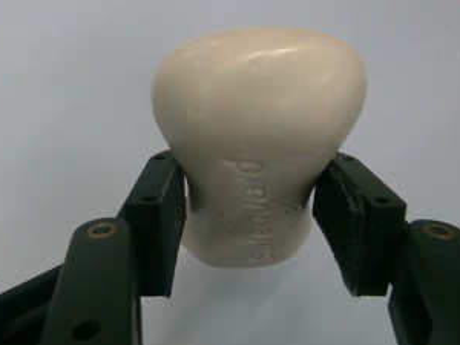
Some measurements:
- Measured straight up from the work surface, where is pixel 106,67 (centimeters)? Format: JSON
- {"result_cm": 0}
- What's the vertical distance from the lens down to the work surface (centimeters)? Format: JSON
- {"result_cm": 18}
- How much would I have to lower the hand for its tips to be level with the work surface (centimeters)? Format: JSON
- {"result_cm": 7}
